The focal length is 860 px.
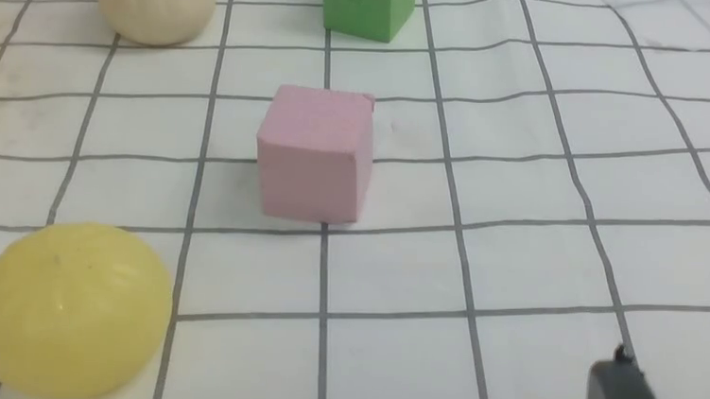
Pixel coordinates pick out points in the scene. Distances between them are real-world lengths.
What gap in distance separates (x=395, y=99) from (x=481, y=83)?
4.0 centimetres

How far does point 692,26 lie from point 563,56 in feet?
0.236

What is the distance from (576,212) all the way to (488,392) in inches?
3.52

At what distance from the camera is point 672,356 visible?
10.40 inches

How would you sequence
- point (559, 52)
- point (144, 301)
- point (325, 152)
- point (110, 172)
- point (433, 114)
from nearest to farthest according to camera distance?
1. point (144, 301)
2. point (325, 152)
3. point (110, 172)
4. point (433, 114)
5. point (559, 52)

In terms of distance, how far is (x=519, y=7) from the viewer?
423mm

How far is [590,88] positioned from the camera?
14.67 inches

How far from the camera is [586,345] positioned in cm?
26.7

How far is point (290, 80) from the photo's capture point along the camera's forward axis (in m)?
0.377

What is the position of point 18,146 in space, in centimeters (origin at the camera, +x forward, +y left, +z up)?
(34.1, 13.2, 2.1)

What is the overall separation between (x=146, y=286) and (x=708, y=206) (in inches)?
7.99

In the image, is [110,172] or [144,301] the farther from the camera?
[110,172]

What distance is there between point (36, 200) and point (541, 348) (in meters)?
0.187

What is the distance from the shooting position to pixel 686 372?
0.852ft

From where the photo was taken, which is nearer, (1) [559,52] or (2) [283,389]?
(2) [283,389]

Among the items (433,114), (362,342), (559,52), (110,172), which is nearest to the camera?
(362,342)

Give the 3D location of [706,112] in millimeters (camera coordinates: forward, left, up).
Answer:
(360, -148, 37)

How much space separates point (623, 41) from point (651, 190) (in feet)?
0.353

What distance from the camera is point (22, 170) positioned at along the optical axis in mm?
330

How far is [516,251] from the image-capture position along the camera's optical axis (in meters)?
0.298

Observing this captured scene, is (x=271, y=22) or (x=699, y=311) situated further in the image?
(x=271, y=22)

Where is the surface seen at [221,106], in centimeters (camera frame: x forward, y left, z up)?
(36.2, 5.6, 3.9)

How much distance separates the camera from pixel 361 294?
0.284m
